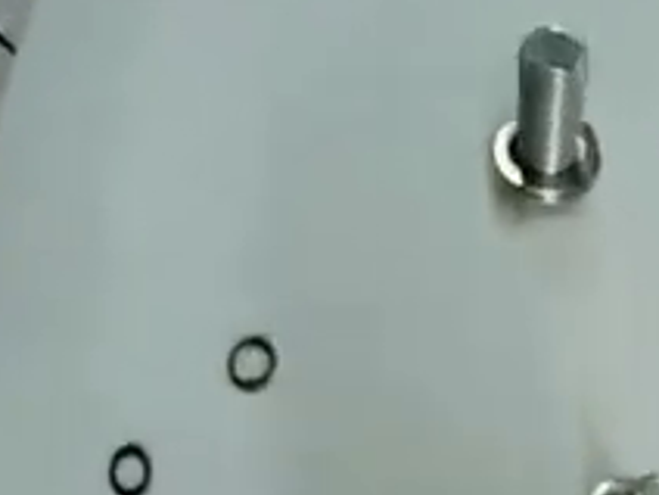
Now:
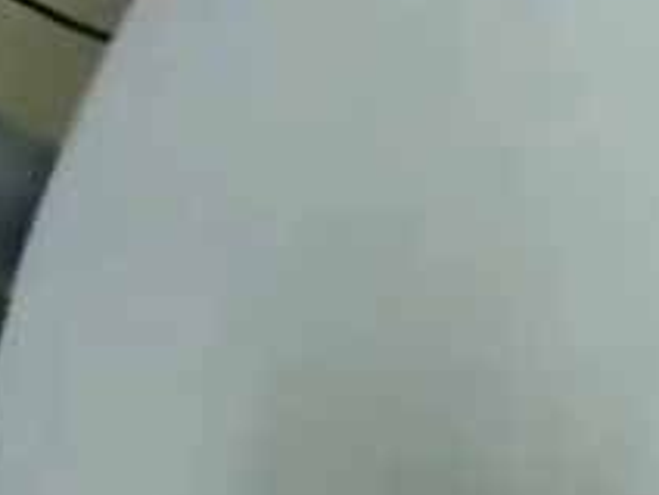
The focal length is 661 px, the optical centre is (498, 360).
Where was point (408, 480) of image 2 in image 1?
[177, 298]
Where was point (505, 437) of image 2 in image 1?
[220, 258]
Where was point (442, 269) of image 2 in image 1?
[178, 193]
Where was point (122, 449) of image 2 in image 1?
[36, 350]
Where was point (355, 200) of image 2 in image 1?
[131, 179]
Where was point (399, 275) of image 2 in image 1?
[158, 204]
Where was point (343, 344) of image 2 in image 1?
[136, 247]
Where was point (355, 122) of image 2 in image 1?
[126, 142]
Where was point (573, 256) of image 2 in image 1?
[242, 160]
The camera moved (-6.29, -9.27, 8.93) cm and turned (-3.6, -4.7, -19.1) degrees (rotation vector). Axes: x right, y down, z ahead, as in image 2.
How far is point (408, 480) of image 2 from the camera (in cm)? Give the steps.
Match in image 1: (177, 298)
Lens distortion: too large to triangulate
Depth: about 13.0 cm
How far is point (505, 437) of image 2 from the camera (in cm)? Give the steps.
Match in image 1: (220, 258)
Lens distortion: too large to triangulate
Depth: about 13.3 cm
